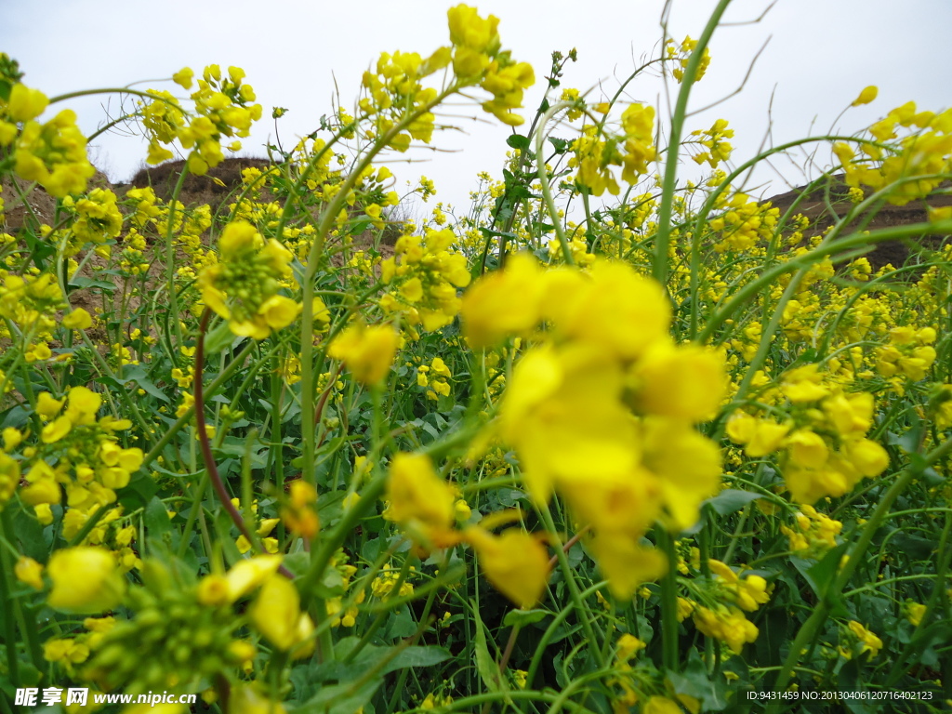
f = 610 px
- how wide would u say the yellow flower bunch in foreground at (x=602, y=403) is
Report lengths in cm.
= 4.3
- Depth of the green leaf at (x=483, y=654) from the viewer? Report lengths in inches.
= 10.8
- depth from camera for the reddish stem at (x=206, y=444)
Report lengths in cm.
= 20.5
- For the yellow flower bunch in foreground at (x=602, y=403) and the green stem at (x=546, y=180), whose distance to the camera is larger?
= green stem
